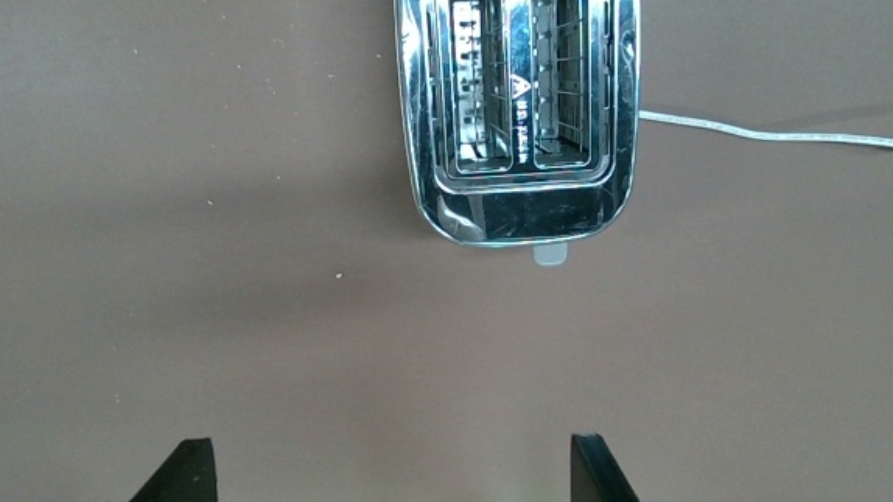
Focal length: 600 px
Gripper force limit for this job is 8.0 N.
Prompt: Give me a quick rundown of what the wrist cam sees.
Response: A shiny two-slot toaster sits at the top of the view, partly cut off, with a pale cord running off to the right. The surface is plain brownish-grey with a few light crumbs or specks on the left. Two dark gripper fingers poke in at the bottom edge.

Prompt: In the hand cam, gripper up or down to aim squarely at the toaster located at [517, 56]? Format: JSON
Response: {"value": "up"}

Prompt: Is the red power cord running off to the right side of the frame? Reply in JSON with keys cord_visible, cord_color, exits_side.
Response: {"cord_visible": true, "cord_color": "white", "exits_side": "right"}

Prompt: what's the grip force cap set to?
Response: The gripper force limit is 8.0 N.

Prompt: Gripper needs to go left or right to reach the toaster located at [517, 56]? Format: JSON
Response: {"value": "right"}

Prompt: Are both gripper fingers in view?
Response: Yes, both at the bottom edge.

